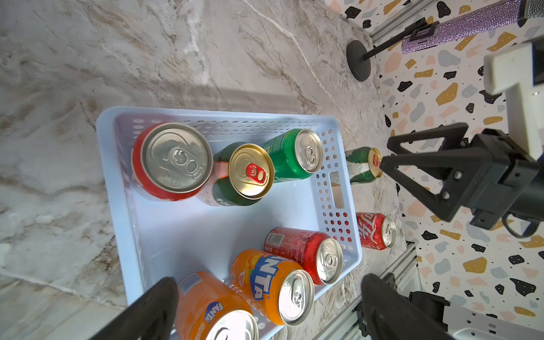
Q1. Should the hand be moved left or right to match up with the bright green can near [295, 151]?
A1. Right, as far as I can tell.

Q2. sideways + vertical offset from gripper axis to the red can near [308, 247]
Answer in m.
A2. Aligning the claw with the red can near [308, 247] in the gripper frame takes 0.052 m right and 0.099 m down.

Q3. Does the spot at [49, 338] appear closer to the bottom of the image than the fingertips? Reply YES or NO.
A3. YES.

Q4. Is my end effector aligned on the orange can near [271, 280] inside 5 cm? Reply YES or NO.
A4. NO

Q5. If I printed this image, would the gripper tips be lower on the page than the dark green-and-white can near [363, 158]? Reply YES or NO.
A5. YES.

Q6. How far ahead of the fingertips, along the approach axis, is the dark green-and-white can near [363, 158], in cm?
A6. 25.4 cm.

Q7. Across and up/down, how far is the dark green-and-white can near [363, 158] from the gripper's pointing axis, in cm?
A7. You'd move 16.9 cm right and 3.8 cm down.

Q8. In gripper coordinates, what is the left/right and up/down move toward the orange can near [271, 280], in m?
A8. The gripper should go 0.002 m right and 0.101 m down.

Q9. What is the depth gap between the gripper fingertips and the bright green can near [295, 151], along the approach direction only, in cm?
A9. Roughly 15.9 cm.

